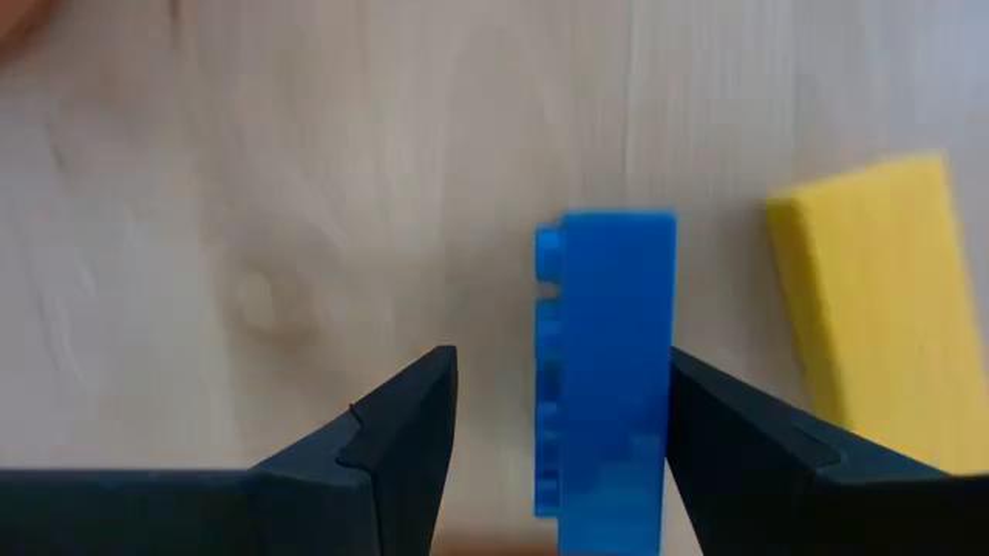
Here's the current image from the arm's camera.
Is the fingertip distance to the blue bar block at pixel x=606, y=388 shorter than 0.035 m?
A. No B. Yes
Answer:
B.
